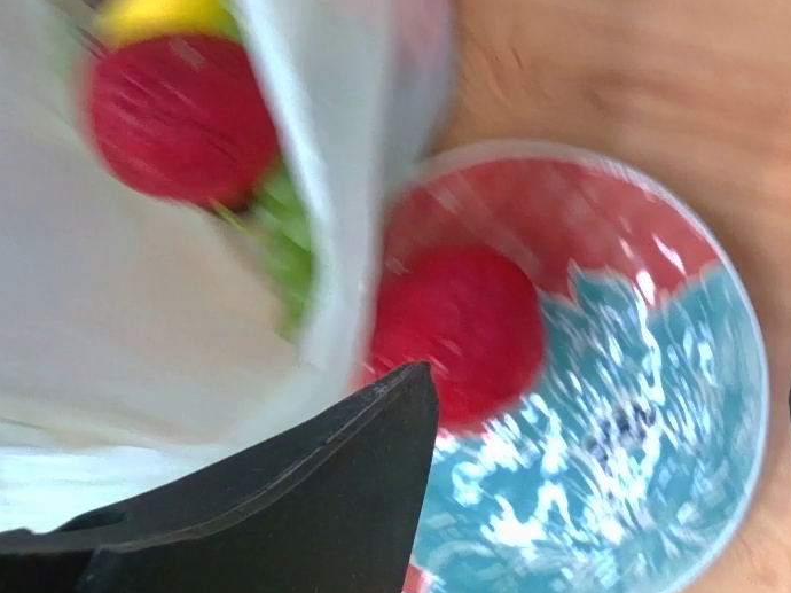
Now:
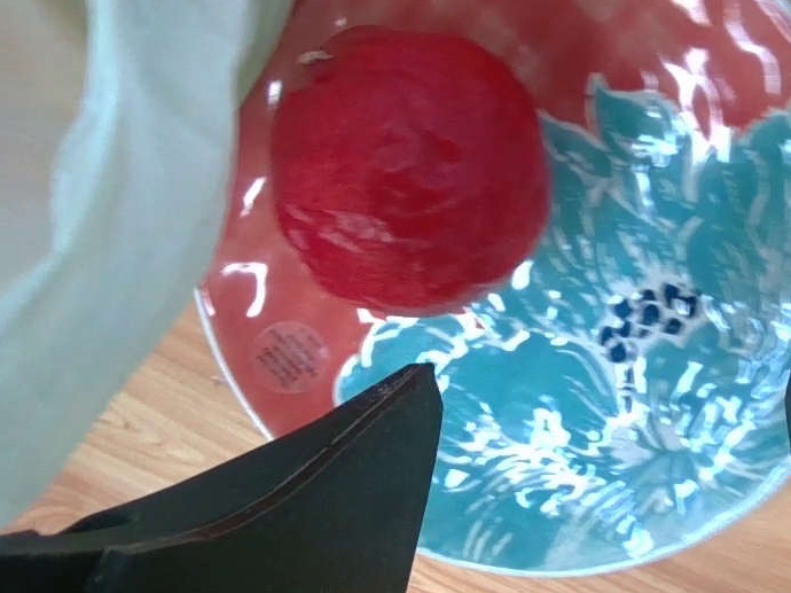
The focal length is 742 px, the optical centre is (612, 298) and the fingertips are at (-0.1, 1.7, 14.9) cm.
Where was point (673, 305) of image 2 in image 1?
[638, 418]
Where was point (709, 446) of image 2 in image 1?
[671, 523]
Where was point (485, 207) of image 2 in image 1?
[502, 351]
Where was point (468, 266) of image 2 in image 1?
[493, 390]
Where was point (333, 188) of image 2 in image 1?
[408, 344]
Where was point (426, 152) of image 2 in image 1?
[465, 319]
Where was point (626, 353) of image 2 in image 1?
[607, 457]
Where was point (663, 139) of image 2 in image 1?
[620, 302]
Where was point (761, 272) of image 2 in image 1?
[696, 389]
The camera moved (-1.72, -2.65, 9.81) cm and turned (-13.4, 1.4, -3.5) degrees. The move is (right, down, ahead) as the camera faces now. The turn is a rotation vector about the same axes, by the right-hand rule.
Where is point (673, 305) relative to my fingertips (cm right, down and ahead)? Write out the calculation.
Same point in image 1: (638, 418)
Lens distortion: small
Without the rotation = (638, 418) rotated by (13.4, -1.4, 3.5) degrees = (618, 244)
Disparity in y = 244 - 305 = -61 px
Pixels from centre = 244 - 298 = -54 px
Depth = (focal length * move down - pixels from centre * move ahead) / disparity = (742 * (-2.65) - (-54) * 9.81) / (-61) = (-1966.3 - (-529.74)) / (-61) = -1436.56 / (-61) = 23.6 cm
Right of the camera = (x - centre x) * depth / focal length = (673 - 612) * 23.6 / 742 = 1.9 cm
Down from the camera = (y - centre y) * depth / focal length = (305 - 298) * 23.6 / 742 = 0.2 cm
From the fingertips = (right, down, depth) - fingertips = (1.9, 0.2, 23.6) - (-0.1, 1.7, 14.9) = (2.0, -1.5, 8.7) cm
Would closing now pinch that exact spot? no
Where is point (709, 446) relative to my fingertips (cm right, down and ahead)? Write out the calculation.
Same point in image 1: (671, 523)
Lens distortion: small
Without the rotation = (671, 523) rotated by (13.4, -1.4, 3.5) degrees = (643, 345)
Disparity in y = 345 - 446 = -101 px
Pixels from centre = 345 - 298 = 47 px
Depth = (focal length * move down - pixels from centre * move ahead) / disparity = (742 * (-2.65) - 47 * 9.81) / (-101) = (-1966.3 - 461.07) / (-101) = -2427.37 / (-101) = 24.0 cm
Right of the camera = (x - centre x) * depth / focal length = (709 - 612) * 24.0 / 742 = 3.1 cm
Down from the camera = (y - centre y) * depth / focal length = (446 - 298) * 24.0 / 742 = 4.8 cm
From the fingertips = (right, down, depth) - fingertips = (3.1, 4.8, 24.0) - (-0.1, 1.7, 14.9) = (3.2, 3.1, 9.1) cm
Would closing now pinch that exact spot? no
